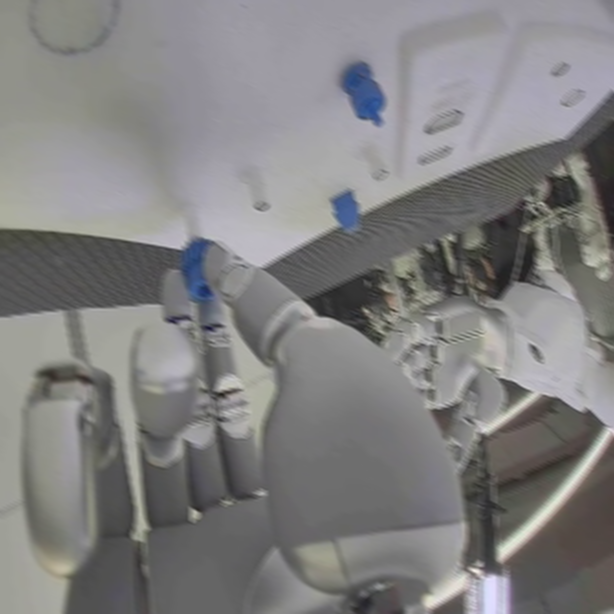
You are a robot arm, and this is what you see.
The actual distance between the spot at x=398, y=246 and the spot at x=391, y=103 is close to 0.42 m.
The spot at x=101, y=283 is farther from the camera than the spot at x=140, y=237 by 0.02 m.
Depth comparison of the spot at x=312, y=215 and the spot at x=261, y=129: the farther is the spot at x=312, y=215.
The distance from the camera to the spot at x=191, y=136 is 0.09 m.
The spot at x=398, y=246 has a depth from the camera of 0.51 m.
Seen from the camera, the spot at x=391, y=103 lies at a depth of 0.12 m.
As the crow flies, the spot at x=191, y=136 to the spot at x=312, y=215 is 0.14 m.
